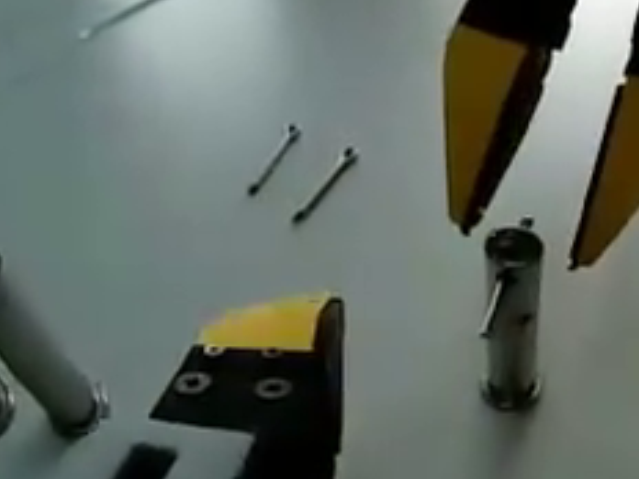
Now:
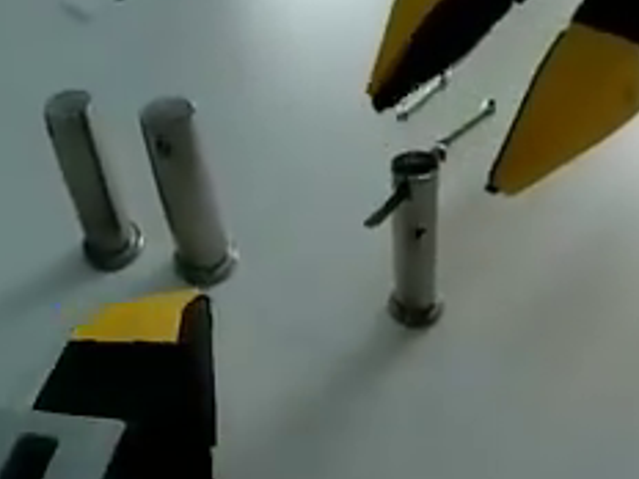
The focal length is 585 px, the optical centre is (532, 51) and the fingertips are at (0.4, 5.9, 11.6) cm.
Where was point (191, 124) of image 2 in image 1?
[3, 276]
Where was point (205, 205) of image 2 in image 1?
[52, 357]
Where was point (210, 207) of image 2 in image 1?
[59, 359]
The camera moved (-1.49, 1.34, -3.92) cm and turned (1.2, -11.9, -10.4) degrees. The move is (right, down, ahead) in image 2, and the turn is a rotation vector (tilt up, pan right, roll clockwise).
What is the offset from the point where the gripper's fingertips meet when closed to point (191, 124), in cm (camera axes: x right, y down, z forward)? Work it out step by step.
In image 1: (3, 276)
Lens distortion: too large to triangulate
Depth ≈ 15.8 cm
Right of the camera ≈ -10.6 cm
Down from the camera ≈ 2.3 cm
Offset = (right, down, depth) - fingertips = (-10.6, 2.3, 15.8) - (0.4, 5.9, 11.6) = (-11.0, -3.6, 4.2) cm
If I closed now, would that point be between the fingertips? no
